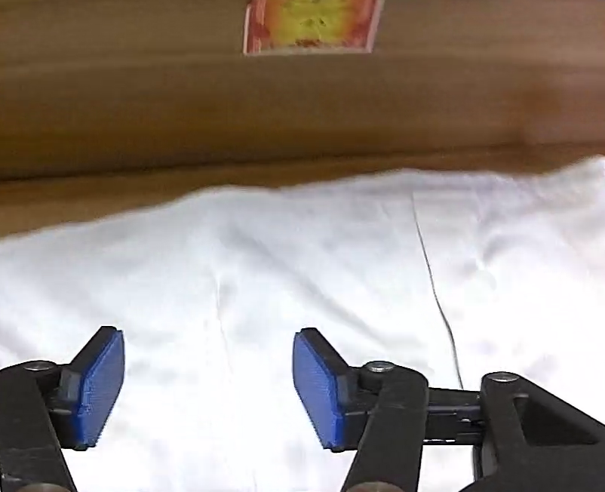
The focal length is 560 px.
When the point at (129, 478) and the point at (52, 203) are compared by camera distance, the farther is the point at (52, 203).
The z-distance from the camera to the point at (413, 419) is 91 mm.
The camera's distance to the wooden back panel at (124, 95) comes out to 277 mm.
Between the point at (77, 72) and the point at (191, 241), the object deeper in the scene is the point at (191, 241).
